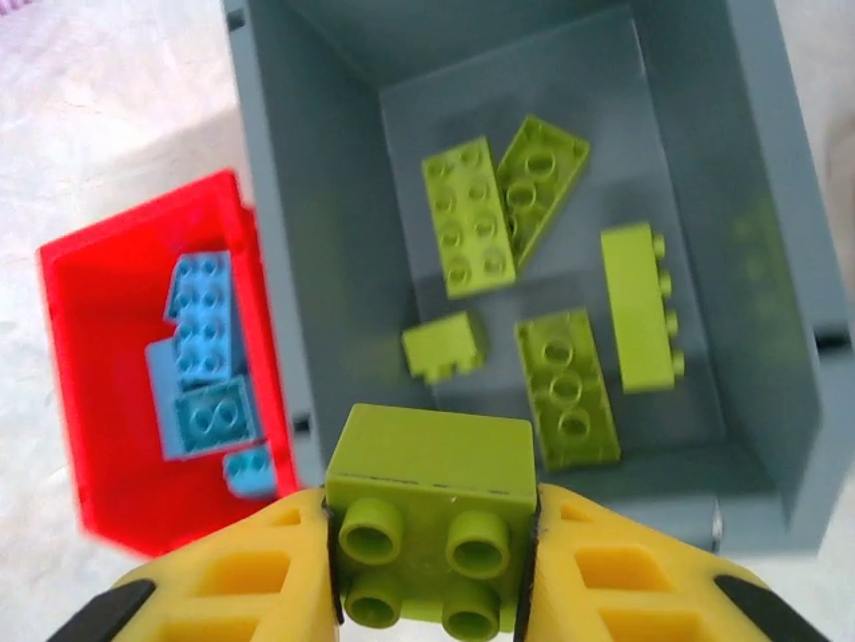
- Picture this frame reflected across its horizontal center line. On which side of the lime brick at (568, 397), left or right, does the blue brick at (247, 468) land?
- Left
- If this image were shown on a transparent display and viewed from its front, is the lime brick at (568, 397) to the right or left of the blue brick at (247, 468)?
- Right
